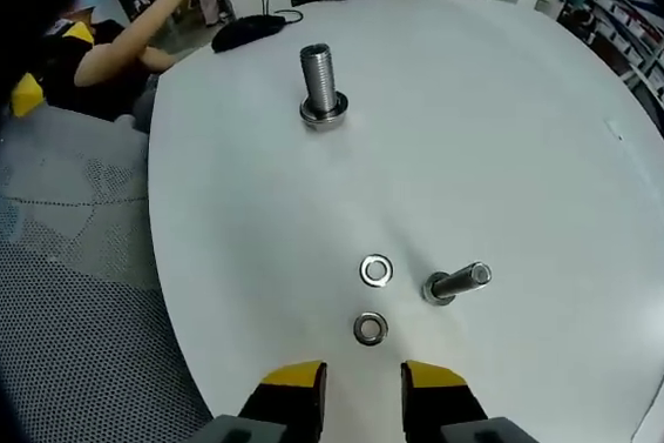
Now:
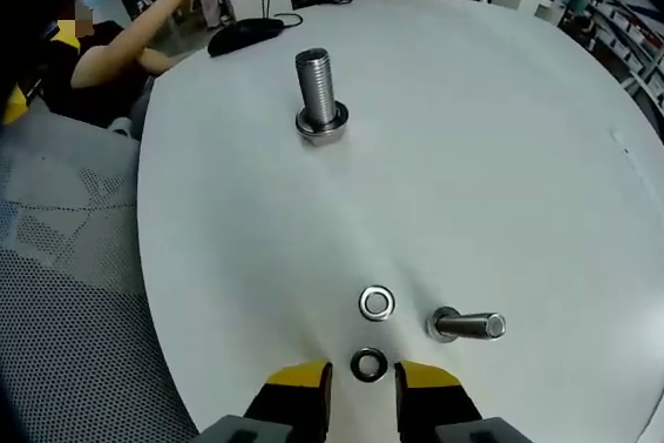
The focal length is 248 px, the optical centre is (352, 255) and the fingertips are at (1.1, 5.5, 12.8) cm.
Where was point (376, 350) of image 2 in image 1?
[377, 315]
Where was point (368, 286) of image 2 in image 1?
[368, 255]
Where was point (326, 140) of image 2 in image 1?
[328, 126]
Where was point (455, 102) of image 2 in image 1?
[449, 90]
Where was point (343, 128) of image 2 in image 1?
[343, 116]
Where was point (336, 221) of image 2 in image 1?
[337, 198]
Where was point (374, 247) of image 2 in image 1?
[373, 220]
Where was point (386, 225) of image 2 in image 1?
[383, 200]
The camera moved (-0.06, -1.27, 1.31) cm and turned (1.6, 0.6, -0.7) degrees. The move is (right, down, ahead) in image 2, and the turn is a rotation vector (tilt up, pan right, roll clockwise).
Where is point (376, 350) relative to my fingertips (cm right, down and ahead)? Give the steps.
Match in image 1: (377, 315)
Lens distortion: too large to triangulate
Depth ≈ 12.6 cm
Right of the camera ≈ 1.3 cm
Down from the camera ≈ 5.2 cm
Offset = (right, down, depth) − fingertips = (1.3, 5.2, 12.6) − (1.1, 5.5, 12.8) = (0.2, -0.3, -0.2) cm
If I closed now, would that point be between the fingertips? yes
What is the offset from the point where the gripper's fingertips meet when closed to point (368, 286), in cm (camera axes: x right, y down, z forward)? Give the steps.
Match in image 1: (368, 255)
Lens distortion: small
With the camera's turn undone = (368, 255) rotated by (-1.6, -0.6, 0.7) degrees = (365, 262)
Parallax in y = 262 − 286 = -24 px
Pixels from centre = 262 − 255 = 7 px
Depth = (focal length × move down − pixels from centre × move ahead) ÷ parallax = (248 × (-1.27) − 7 × 1.31) ÷ (-24) = (-314.96 − 9.17) ÷ (-24) = -324.13 ÷ (-24) = 13.5 cm
Right of the camera = (x − centre x) × depth ÷ focal length = (368 − 352) × 13.5 ÷ 248 = 0.9 cm
Down from the camera = (y − centre y) × depth ÷ focal length = (286 − 255) × 13.5 ÷ 248 = 1.7 cm
Offset = (right, down, depth) − fingertips = (0.9, 1.7, 13.5) − (1.1, 5.5, 12.8) = (-0.2, -3.8, 0.7) cm
If I closed now, would that point be between the fingertips? no
